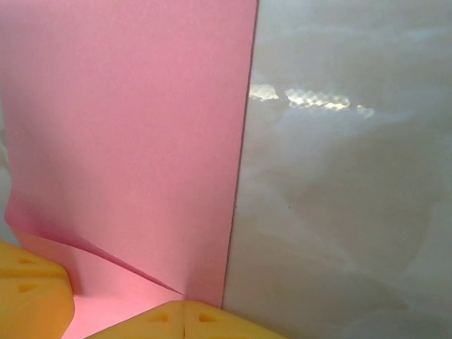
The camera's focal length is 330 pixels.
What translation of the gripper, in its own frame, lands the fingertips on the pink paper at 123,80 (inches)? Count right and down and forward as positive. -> (-0.6, -2.4, +0.7)
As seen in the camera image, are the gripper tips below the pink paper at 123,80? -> yes
